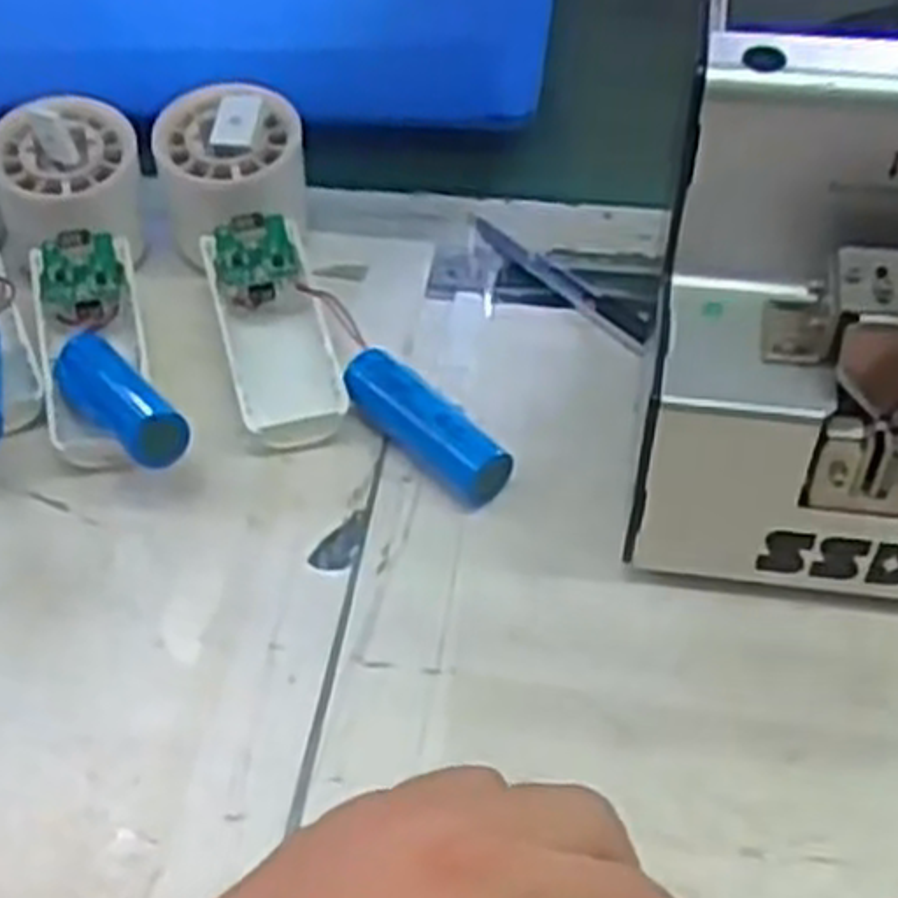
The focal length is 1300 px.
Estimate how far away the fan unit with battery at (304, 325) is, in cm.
47.8
